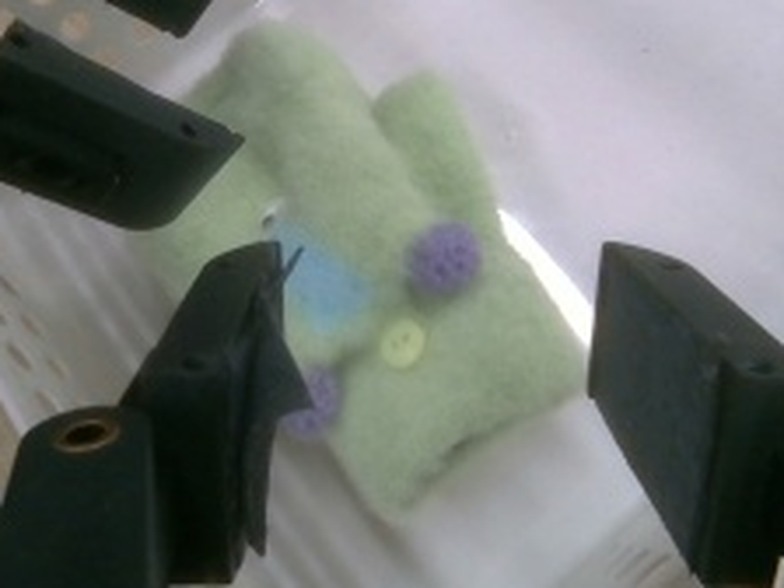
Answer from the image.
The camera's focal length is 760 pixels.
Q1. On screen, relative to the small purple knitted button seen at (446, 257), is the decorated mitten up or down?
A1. down

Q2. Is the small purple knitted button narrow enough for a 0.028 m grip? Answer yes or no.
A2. yes

